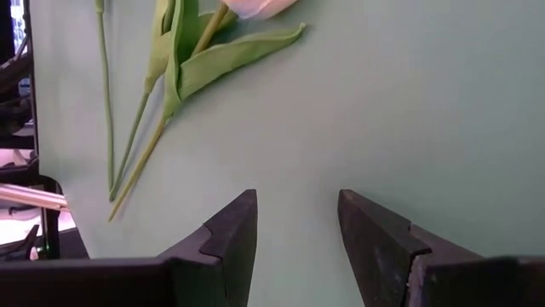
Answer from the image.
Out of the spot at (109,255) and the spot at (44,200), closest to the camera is the spot at (109,255).
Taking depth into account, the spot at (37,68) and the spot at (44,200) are 24.0 centimeters apart.
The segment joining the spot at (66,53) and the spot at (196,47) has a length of 34.1 centimeters.
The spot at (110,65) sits 27.2 centimeters from the camera.
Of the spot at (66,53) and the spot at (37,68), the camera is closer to the spot at (66,53).
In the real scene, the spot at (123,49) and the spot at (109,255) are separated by 25.7 centimeters, point to point.
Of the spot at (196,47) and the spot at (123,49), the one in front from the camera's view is the spot at (196,47).
